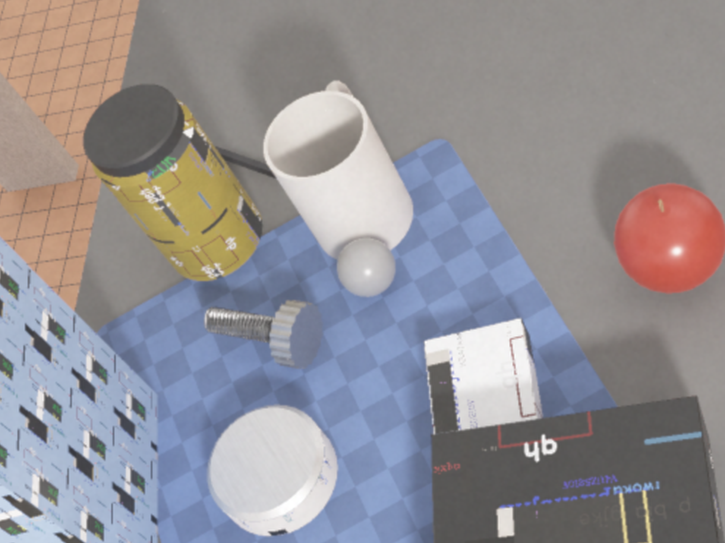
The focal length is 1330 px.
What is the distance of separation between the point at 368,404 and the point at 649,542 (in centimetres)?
24.8

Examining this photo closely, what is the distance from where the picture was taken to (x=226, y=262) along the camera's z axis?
1013 mm

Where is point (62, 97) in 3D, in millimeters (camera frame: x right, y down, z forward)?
(-554, -322, 2451)

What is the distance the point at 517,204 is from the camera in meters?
0.98

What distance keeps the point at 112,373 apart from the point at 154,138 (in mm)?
166

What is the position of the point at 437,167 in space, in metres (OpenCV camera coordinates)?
(0.057, -0.080, 1.019)

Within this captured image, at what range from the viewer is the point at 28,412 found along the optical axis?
79.6 centimetres

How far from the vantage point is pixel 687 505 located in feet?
2.45

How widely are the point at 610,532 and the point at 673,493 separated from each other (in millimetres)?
42

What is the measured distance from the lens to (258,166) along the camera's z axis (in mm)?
1073

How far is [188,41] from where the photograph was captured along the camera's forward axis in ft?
3.92

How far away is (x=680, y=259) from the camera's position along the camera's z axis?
84.7cm

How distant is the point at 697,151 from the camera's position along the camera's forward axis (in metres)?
0.95

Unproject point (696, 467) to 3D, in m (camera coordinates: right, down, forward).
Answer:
(0.191, 0.112, 0.758)

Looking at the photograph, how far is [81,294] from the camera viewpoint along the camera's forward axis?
1.07 metres
